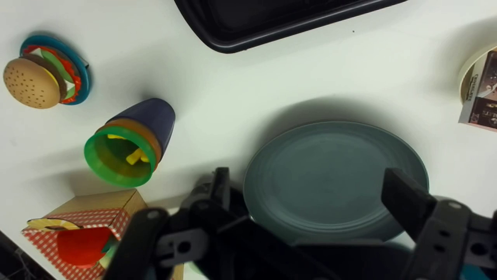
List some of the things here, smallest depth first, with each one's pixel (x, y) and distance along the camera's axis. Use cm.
1. black tray: [226, 26], 32.4 cm
2. toy hamburger: [47, 73], 34.3 cm
3. green plastic cup: [106, 152], 35.0 cm
4. purple plastic cup: [156, 114], 35.9 cm
5. blue plate: [45, 41], 36.2 cm
6. yellow plastic toy: [138, 154], 36.4 cm
7. blue plate: [320, 182], 43.3 cm
8. red checkered cardboard box: [113, 211], 44.8 cm

